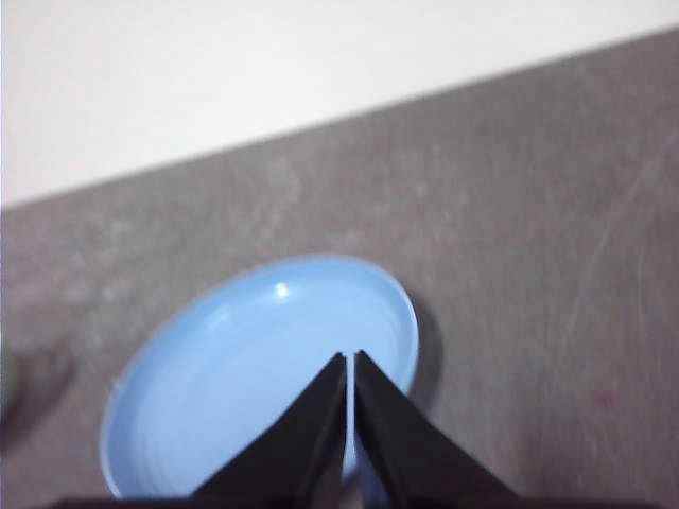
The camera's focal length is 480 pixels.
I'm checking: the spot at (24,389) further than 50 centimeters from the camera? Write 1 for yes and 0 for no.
0
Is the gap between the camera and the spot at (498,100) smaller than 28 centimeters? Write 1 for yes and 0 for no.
0
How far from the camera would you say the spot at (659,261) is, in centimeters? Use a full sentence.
Measured from the camera, the spot at (659,261) is 29.6 centimeters away.
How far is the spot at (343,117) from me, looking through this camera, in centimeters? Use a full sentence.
Looking through the camera, the spot at (343,117) is about 71.3 centimeters away.
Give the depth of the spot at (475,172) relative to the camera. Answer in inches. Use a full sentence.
The distance between the lens and the spot at (475,172) is 18.2 inches.
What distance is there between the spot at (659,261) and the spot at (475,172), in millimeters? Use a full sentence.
The distance from the spot at (659,261) to the spot at (475,172) is 197 millimeters.
